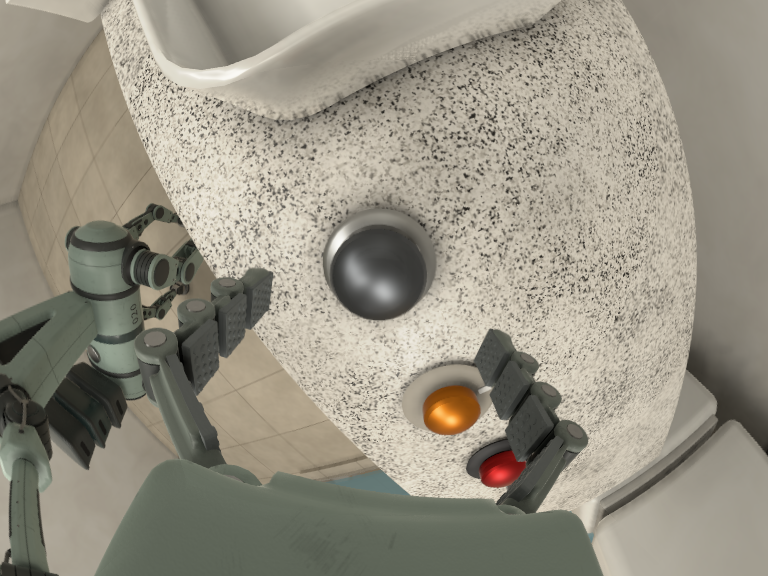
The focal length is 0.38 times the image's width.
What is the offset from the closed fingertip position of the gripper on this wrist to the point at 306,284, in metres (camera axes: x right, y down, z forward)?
(-0.071, -0.020, 0.118)

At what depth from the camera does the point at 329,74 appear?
0.143m

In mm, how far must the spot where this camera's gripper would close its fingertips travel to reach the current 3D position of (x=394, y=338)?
143

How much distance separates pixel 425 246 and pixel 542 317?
0.154 meters

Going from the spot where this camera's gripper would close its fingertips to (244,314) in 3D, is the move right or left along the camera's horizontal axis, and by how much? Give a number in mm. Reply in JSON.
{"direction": "left", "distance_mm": 56}

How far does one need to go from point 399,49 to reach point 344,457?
193.3 centimetres

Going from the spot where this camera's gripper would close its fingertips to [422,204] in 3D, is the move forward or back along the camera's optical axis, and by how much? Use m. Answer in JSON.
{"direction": "forward", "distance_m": 0.089}

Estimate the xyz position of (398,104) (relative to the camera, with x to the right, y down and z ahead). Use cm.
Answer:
(1.2, -15.1, 20.6)

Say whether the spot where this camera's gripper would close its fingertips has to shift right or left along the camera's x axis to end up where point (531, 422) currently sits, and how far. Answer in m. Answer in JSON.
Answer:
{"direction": "right", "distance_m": 0.058}

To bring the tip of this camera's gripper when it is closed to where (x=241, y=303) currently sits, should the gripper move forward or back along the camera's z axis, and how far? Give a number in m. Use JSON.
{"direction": "back", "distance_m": 0.041}

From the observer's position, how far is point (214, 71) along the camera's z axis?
97mm

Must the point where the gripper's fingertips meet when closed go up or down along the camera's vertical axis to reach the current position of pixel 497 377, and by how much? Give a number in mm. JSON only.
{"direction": "down", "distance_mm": 29}

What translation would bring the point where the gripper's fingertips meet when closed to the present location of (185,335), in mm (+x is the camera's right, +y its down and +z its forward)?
(-63, -1, -70)

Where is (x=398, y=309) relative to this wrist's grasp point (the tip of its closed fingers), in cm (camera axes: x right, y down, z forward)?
(1.3, 0.0, 7.6)

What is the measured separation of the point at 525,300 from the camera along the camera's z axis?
0.270m

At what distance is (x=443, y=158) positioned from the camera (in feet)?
0.731

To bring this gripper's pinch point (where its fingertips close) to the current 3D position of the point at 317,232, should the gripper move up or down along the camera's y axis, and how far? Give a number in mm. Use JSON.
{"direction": "up", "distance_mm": 65}

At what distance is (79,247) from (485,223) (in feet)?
2.780

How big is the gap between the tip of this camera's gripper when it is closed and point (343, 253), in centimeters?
8.0

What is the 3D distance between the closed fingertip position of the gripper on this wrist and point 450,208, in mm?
137
